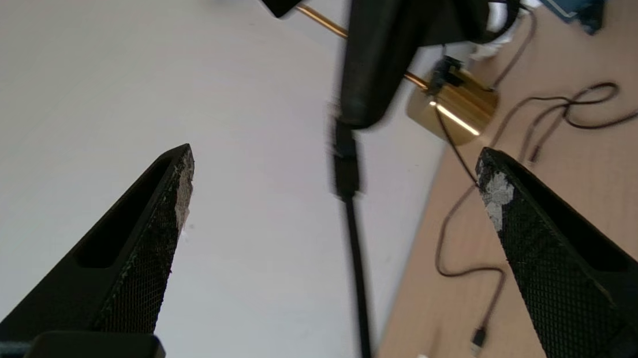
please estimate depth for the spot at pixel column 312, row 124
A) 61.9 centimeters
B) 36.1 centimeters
A) 61.9 centimeters
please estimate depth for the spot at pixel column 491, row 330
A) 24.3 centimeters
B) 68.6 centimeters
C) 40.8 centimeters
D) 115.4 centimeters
C) 40.8 centimeters
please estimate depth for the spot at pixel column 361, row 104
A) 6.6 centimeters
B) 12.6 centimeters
B) 12.6 centimeters
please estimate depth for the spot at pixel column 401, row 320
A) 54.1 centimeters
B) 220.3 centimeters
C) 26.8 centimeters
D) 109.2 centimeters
A) 54.1 centimeters
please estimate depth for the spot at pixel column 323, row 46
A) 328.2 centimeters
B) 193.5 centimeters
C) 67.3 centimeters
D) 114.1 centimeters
C) 67.3 centimeters
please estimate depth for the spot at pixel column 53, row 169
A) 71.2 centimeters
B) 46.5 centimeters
B) 46.5 centimeters
